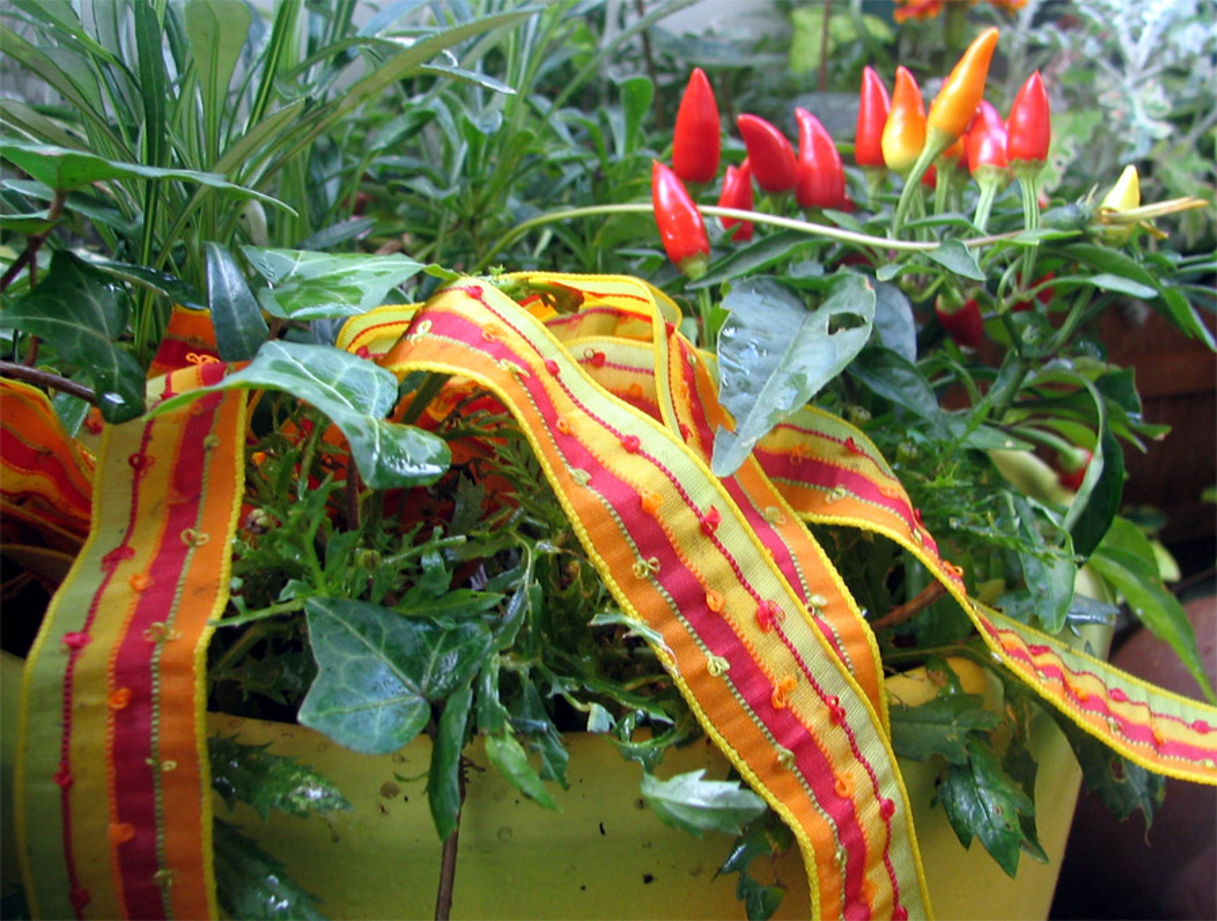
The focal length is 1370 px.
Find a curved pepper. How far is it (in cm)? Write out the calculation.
Position in the image: (962, 92)
Endpoints: (935, 146), (994, 26)
Span in the image = √((994 - 935)² + (146 - 26)²) = 134 px
Actual span ≈ 3.0 cm
Distance = focal length × actual span / span in the image = 1370 × 3.0 / 134 = 30.7 cm
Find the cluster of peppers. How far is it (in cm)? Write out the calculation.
Position in the image: (875, 153)
Endpoints: (652, 169), (1135, 169)
Span in the image = 1135 - 652 = 483 px
Actual span ≈ 11.2 cm
Distance = focal length × actual span / span in the image = 1370 × 11.2 / 483 = 31.8 cm
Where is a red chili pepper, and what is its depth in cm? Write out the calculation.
Position in the image: (697, 131)
Endpoints: (694, 181), (699, 68)
Span in the image = √((699 - 694)² + (181 - 68)²) = 113 px
Actual span ≈ 2.8 cm
Distance = focal length × actual span / span in the image = 1370 × 2.8 / 113 = 33.9 cm
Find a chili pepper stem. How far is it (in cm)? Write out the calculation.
Position in the image: (1029, 213)
Endpoints: (1028, 161), (1029, 286)
Span in the image = √((1029 - 1028)² + (286 - 161)²) = 125 px
Actual span ≈ 2.8 cm
Distance = focal length × actual span / span in the image = 1370 × 2.8 / 125 = 30.7 cm
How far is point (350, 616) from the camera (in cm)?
21.8
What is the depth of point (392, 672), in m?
0.216
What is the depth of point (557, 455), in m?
0.232
